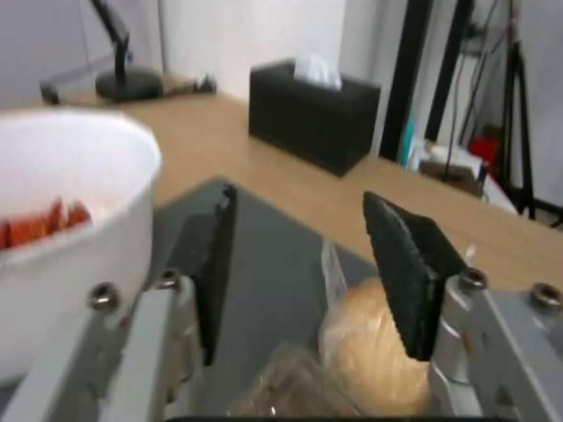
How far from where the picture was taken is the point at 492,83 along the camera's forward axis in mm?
2297

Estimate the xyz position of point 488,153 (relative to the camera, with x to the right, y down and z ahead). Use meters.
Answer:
(1.457, -0.304, 2.198)

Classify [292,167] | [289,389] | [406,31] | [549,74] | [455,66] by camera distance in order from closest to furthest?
[289,389] → [292,167] → [406,31] → [455,66] → [549,74]

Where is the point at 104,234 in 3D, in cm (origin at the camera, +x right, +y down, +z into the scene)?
(-12.9, 1.3, 22.6)

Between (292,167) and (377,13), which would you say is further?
(377,13)

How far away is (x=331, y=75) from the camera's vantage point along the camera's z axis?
1.713ft

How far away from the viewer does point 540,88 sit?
7.116 ft

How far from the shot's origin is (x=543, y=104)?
218.7 cm

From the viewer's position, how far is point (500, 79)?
7.429ft

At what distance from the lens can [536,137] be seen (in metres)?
2.258

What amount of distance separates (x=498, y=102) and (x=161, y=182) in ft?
8.660

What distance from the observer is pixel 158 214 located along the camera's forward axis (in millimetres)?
374

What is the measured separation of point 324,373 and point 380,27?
2.150 ft

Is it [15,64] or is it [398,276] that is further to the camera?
[15,64]

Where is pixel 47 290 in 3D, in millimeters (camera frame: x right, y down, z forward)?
(-157, 40, 207)

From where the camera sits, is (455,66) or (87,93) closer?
(87,93)

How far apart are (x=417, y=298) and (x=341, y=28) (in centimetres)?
55.9

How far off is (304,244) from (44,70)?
1023 mm

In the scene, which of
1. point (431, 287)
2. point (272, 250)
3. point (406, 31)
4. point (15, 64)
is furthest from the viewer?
point (15, 64)

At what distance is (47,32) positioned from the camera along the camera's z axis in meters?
0.939

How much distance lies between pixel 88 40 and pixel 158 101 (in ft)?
2.009

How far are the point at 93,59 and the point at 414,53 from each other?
3.363 feet

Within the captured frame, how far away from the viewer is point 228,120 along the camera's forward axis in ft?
2.027
